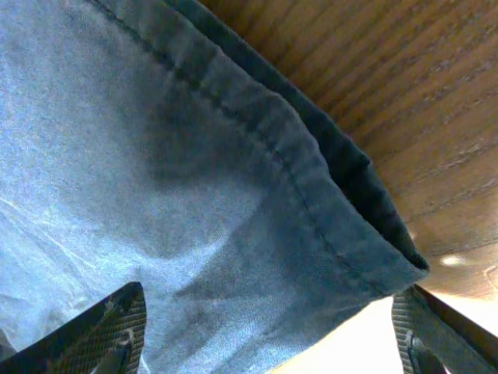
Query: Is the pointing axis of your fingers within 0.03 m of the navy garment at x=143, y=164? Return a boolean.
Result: False
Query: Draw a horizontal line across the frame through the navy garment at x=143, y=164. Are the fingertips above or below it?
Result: Below
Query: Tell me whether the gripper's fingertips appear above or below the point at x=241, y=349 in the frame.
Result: Above
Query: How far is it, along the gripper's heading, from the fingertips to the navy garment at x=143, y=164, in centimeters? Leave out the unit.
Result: 3.4
